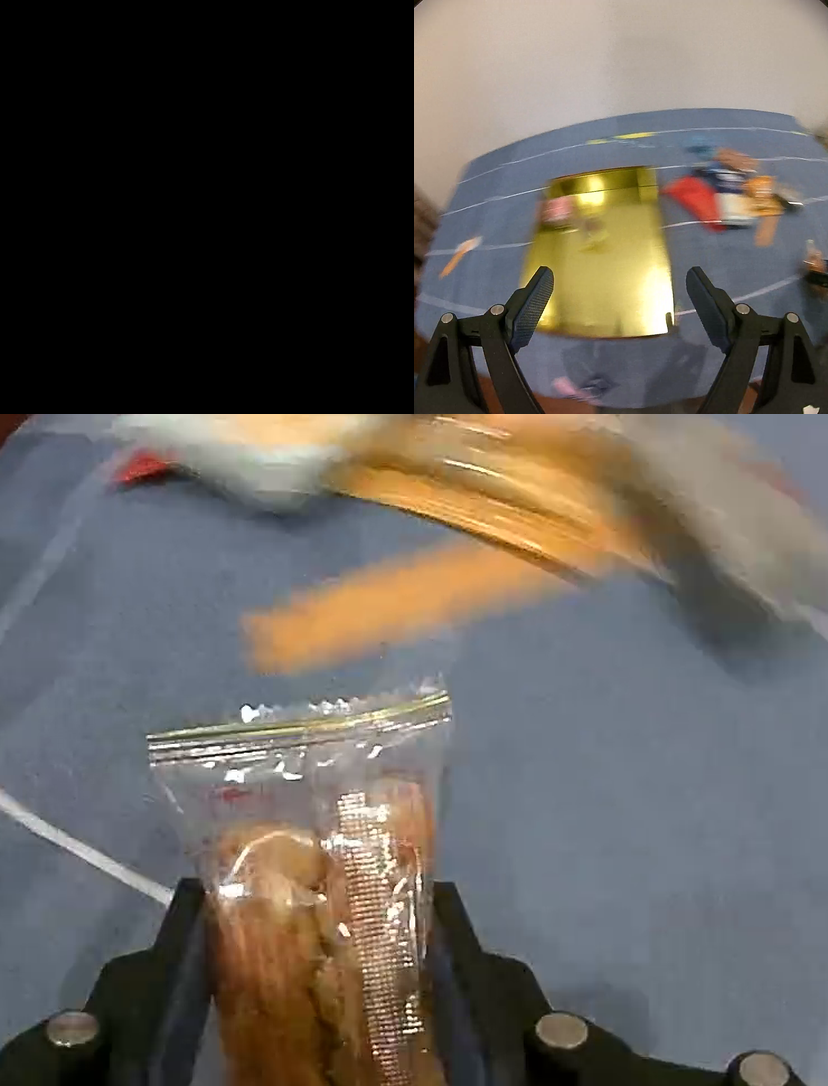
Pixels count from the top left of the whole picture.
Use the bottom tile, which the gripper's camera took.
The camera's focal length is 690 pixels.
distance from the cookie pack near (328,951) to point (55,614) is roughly 5.7 in
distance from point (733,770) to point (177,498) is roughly 7.3 in
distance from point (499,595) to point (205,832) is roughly 4.2 in
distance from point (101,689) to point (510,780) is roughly 4.4 in
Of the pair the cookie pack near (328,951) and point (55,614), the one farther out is point (55,614).
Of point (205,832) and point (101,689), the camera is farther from point (101,689).
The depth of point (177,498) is 8.0 in.
